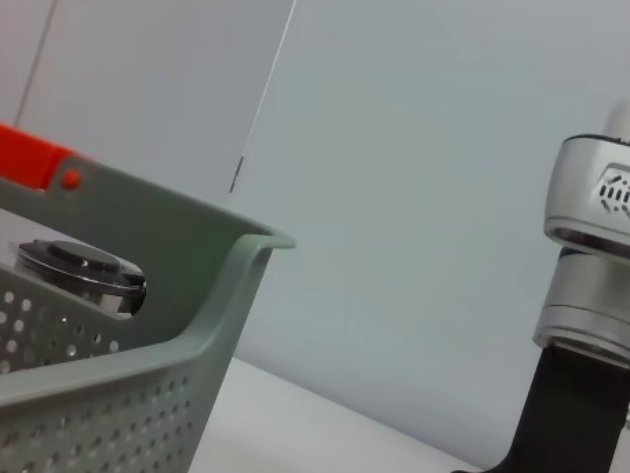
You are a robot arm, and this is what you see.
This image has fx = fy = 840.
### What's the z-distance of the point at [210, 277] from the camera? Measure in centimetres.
~35.7 cm.

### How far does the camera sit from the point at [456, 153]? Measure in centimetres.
~83.9 cm.

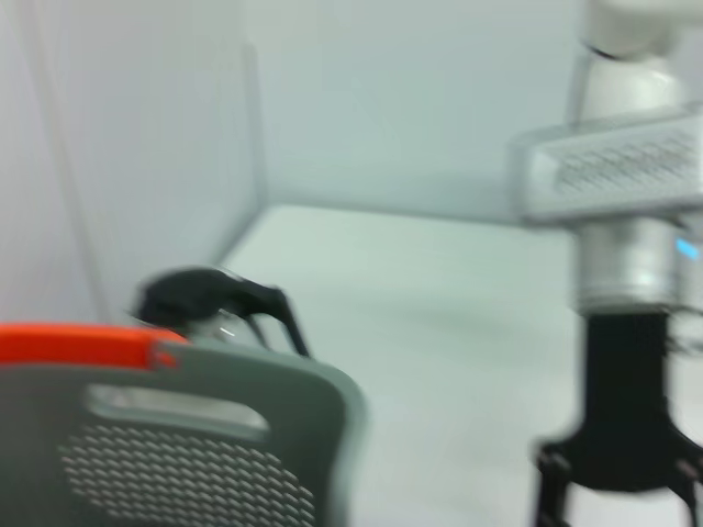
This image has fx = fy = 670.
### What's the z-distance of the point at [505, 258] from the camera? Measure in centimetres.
~77.7 cm.

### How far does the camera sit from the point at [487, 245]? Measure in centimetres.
~80.4 cm.

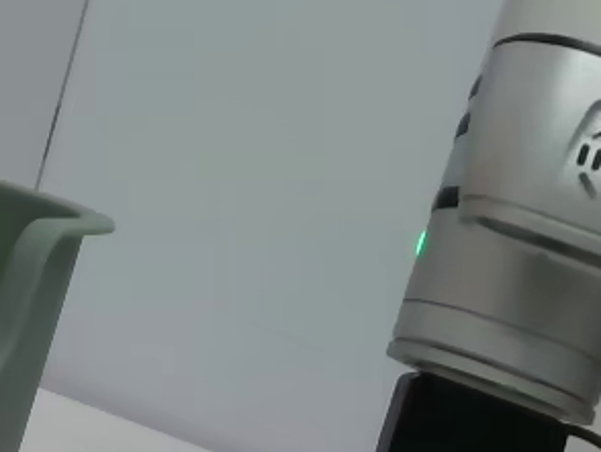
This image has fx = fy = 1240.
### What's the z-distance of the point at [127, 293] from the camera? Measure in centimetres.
~91.2 cm.

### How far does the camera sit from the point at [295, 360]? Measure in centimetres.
~87.6 cm.

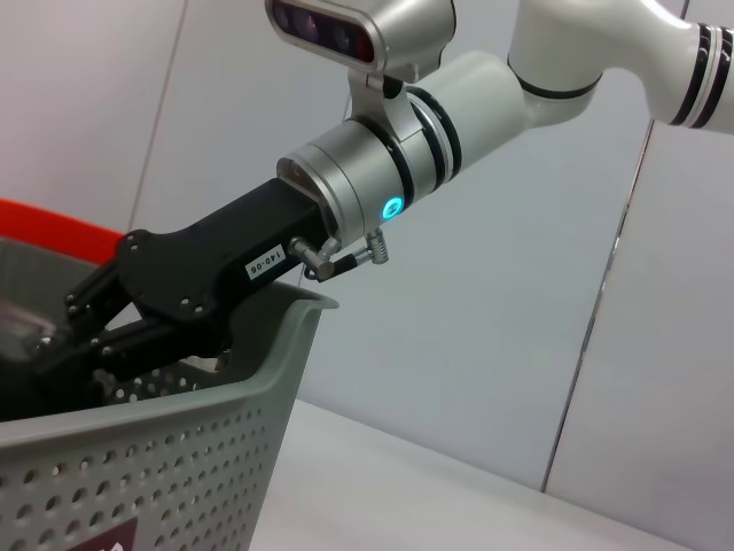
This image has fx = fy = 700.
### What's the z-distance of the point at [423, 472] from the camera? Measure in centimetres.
~76.4 cm.

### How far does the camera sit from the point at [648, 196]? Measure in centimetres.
~79.6 cm.

